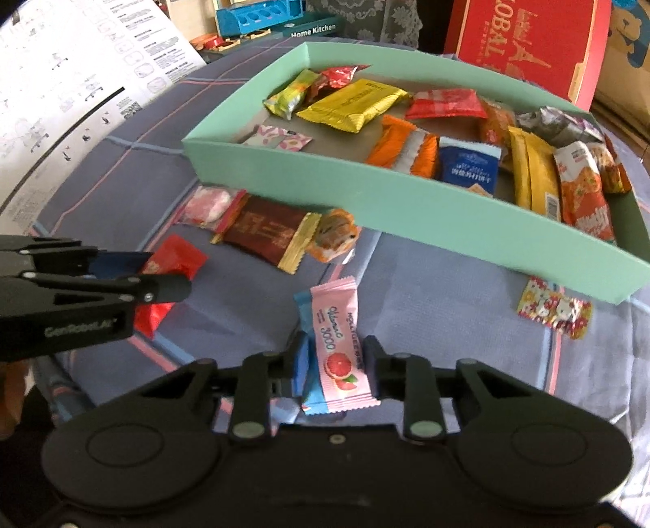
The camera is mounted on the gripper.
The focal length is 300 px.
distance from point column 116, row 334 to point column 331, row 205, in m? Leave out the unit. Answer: 0.159
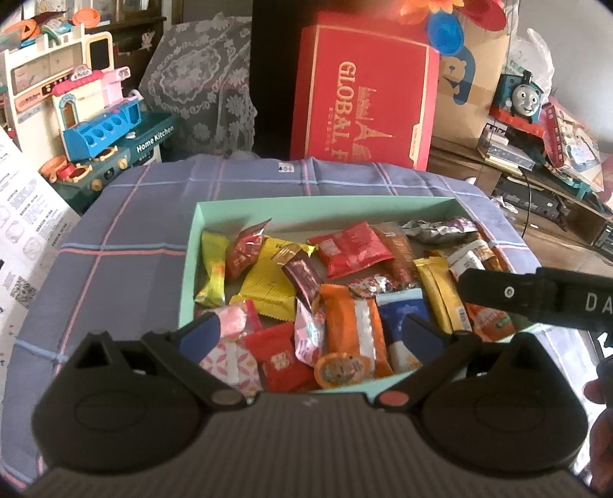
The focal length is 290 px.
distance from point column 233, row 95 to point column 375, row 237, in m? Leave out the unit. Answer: 0.753
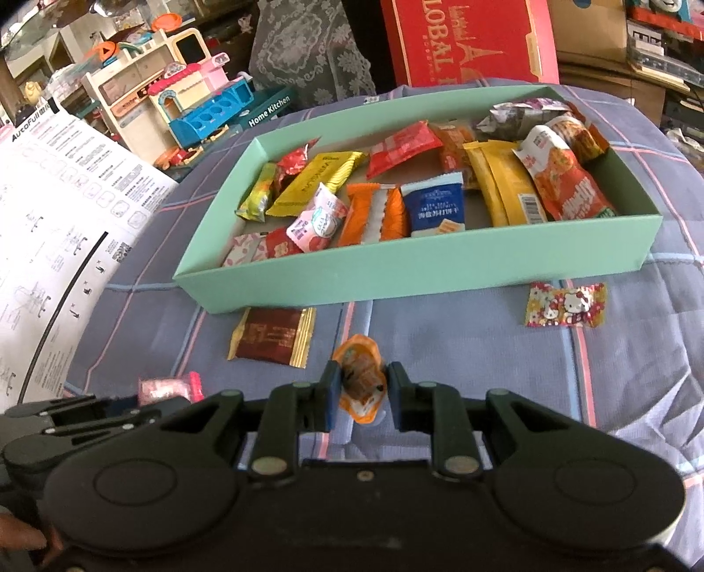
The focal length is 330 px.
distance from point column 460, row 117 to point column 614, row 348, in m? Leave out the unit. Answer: 0.303
